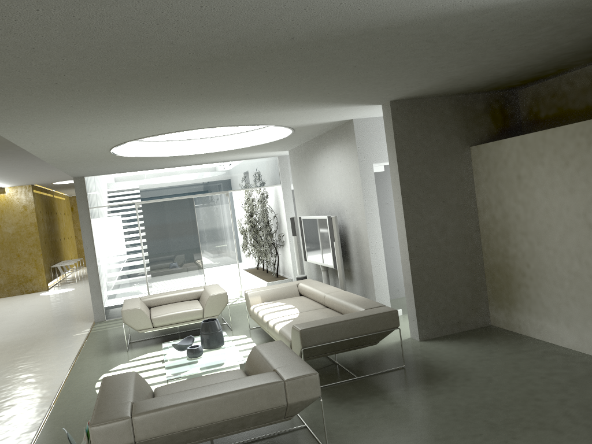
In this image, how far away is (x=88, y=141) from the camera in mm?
5671

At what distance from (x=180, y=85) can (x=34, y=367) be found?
501 centimetres

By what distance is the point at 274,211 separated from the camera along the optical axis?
11.4 meters

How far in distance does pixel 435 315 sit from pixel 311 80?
10.2ft

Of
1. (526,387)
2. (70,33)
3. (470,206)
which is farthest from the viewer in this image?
(470,206)

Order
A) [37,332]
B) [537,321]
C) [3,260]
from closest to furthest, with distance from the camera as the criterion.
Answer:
[537,321]
[37,332]
[3,260]

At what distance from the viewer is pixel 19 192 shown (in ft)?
51.1

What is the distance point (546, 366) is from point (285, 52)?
3.52m

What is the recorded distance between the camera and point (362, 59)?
3.73 metres

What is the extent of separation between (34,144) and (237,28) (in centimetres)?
367

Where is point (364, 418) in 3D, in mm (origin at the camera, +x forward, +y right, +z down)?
(3984, 532, 1530)

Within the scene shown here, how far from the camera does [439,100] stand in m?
5.82

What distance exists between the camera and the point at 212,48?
3023 millimetres

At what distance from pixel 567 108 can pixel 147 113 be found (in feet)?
14.2

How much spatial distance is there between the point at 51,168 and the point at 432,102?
1001 cm

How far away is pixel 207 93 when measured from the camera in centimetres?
416

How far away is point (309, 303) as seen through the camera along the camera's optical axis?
21.5ft

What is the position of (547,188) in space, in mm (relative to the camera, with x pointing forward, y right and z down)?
(4896, 2399, -317)

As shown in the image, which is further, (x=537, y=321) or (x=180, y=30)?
(x=537, y=321)

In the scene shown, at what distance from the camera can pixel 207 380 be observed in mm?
4077

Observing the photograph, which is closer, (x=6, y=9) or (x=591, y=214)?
(x=6, y=9)

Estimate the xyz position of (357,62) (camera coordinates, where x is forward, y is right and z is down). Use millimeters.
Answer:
(3795, 456, -1179)

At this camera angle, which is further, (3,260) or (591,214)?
(3,260)
